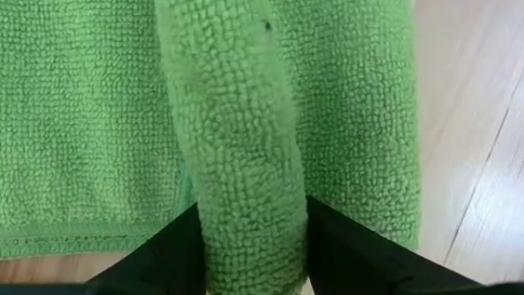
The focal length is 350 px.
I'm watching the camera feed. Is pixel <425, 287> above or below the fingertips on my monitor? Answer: In the camera image, pixel <425, 287> is below the fingertips.
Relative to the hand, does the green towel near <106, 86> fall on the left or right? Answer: The green towel near <106, 86>? left.
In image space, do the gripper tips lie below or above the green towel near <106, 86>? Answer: In the photo, the gripper tips are below the green towel near <106, 86>.
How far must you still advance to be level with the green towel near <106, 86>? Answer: I'd say 1.6 centimeters.
